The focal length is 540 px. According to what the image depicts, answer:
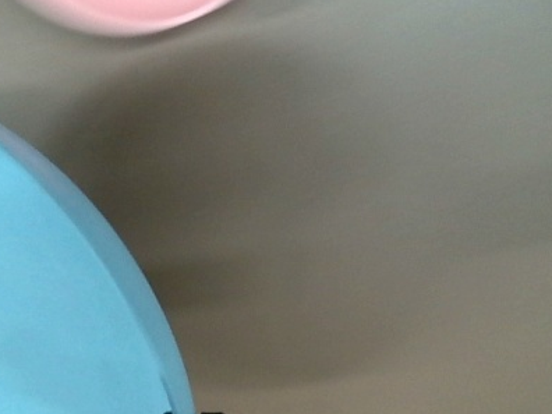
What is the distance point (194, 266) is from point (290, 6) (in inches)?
5.89

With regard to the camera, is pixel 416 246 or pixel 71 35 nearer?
pixel 71 35

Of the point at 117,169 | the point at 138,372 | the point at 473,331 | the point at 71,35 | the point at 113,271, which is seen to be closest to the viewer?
the point at 113,271

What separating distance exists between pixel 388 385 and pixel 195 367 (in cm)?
12.1

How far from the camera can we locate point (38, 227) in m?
0.136

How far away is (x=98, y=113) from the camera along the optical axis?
0.285 metres

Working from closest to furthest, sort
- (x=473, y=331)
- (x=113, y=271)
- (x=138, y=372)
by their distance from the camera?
(x=113, y=271), (x=138, y=372), (x=473, y=331)

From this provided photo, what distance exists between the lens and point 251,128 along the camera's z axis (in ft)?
0.950

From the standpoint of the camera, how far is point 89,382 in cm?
15.1

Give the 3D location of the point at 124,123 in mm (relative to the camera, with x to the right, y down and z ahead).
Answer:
(-81, -45, 287)

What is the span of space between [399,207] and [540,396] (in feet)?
0.515

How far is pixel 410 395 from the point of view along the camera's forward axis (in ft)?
1.114

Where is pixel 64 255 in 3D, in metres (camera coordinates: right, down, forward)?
(-0.055, 0.013, 0.137)

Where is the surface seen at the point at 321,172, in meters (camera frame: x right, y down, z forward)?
(0.024, -0.018, 0.297)

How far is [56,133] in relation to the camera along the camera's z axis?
0.944 feet

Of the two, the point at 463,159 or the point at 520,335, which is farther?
the point at 520,335

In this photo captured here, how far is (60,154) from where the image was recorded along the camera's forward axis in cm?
29.1

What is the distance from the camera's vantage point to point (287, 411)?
0.343 meters

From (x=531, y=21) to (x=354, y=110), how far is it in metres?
0.092

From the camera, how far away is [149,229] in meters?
0.305

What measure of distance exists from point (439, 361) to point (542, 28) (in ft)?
0.627

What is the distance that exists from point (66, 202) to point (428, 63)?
216 millimetres

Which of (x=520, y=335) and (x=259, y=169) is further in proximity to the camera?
(x=520, y=335)
